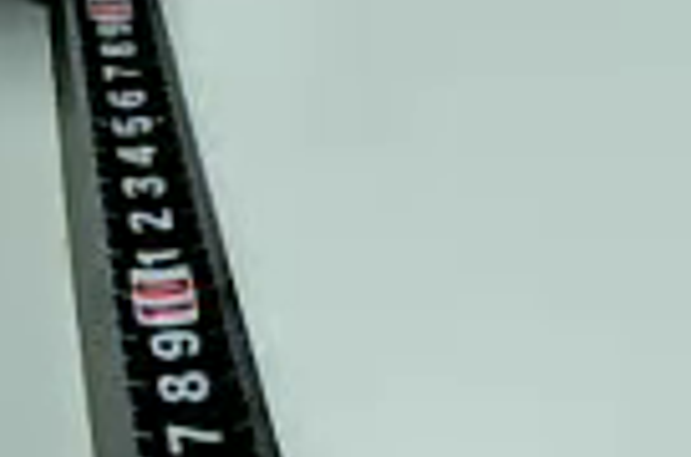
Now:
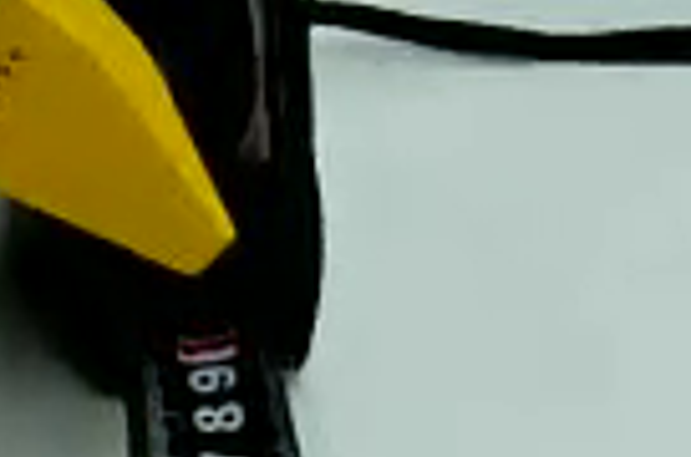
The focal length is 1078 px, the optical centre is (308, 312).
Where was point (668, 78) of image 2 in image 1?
out of view
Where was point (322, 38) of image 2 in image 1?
out of view
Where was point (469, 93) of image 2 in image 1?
out of view
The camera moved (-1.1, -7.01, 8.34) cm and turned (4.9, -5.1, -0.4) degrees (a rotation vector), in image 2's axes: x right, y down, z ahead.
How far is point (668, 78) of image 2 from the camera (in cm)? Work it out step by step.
In image 1: out of view, so can't triangulate
Depth by eye ≈ 28.0 cm
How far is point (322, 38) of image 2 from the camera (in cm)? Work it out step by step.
In image 1: out of view, so can't triangulate
Depth by eye ≈ 30.0 cm
